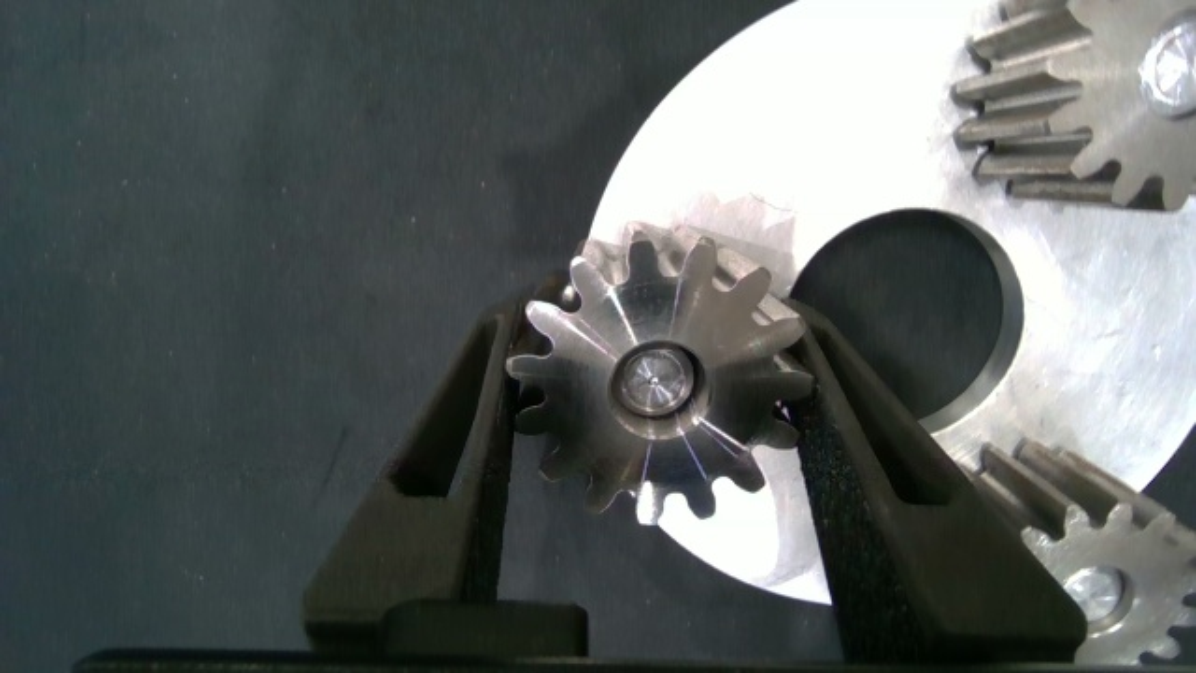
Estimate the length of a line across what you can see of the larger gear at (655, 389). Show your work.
True span ≈ 4.5 cm
Endpoints: (616, 496), (710, 240)
Apparent span = sqrt((710 - 616)^2 + (496 - 240)^2) = 273 px
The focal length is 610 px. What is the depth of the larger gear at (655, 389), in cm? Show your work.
Distance = focal length * true span / apparent span = 610 * 4.5 / 273 = 10.1 cm
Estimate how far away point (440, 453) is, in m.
0.086
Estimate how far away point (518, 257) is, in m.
0.129
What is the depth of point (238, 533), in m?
0.148
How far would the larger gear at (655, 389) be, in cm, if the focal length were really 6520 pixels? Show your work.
Distance = focal length * true span / apparent span = 6520 * 4.5 / 273 = 107.5 cm
